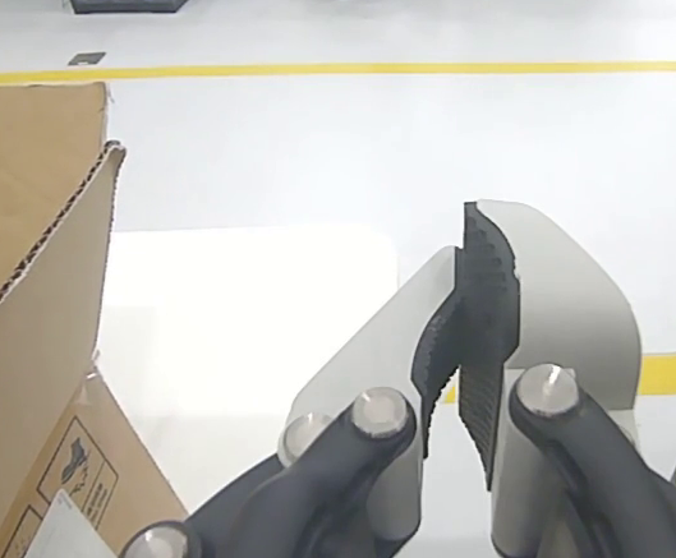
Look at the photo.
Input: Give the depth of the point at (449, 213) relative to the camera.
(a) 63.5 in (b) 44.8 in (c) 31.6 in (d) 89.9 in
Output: (a)
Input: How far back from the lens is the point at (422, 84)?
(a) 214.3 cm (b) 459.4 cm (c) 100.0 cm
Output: (a)
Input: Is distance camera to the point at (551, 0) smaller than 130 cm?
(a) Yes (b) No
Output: (b)
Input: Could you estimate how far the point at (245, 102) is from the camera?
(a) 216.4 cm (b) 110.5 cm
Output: (a)
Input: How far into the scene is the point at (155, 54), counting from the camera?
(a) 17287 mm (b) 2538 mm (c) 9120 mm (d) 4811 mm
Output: (b)
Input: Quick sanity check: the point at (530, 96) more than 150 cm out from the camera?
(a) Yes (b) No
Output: (a)
